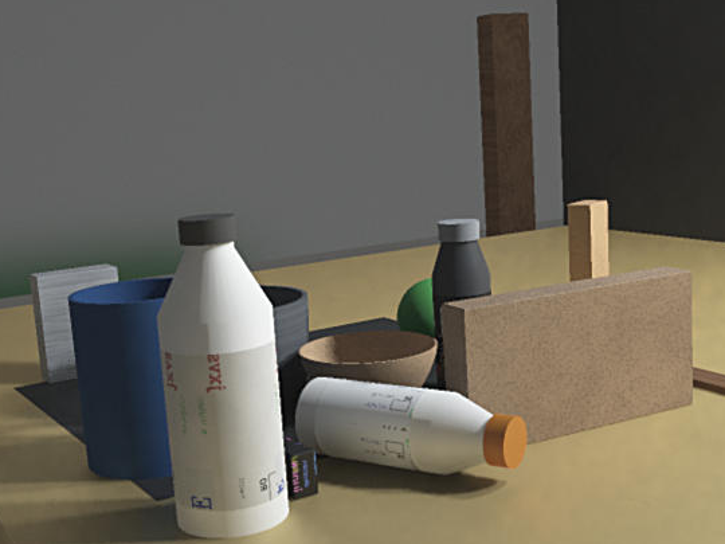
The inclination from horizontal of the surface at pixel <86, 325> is 90 deg.
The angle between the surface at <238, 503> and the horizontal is 90 deg.
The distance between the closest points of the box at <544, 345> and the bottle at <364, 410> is 0.3 cm.
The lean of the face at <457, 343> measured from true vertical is 0 deg.
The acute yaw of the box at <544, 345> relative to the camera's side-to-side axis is 27 deg.
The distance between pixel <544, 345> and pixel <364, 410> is 12.4 cm.
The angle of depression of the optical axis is 9 deg.
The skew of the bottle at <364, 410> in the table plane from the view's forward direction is 56 deg.
